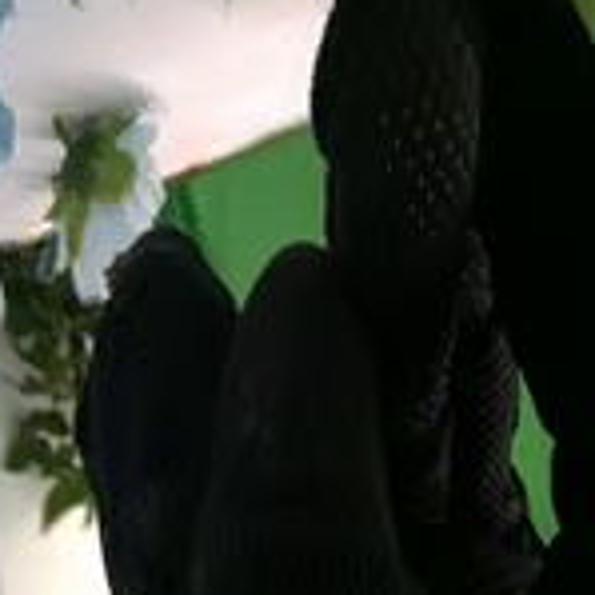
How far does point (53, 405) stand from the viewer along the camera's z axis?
264.7 cm

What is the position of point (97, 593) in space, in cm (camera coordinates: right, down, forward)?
(-127.1, 106.9, 302.6)

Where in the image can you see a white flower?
(121,221)

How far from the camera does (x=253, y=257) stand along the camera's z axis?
1260 millimetres

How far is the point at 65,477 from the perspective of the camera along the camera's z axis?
8.861 ft

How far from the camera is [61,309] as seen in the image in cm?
257.0

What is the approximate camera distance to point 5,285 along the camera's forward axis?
242.3cm

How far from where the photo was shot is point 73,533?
2.881 metres

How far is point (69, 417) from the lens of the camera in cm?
268.4

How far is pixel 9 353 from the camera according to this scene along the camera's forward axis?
2.540 m
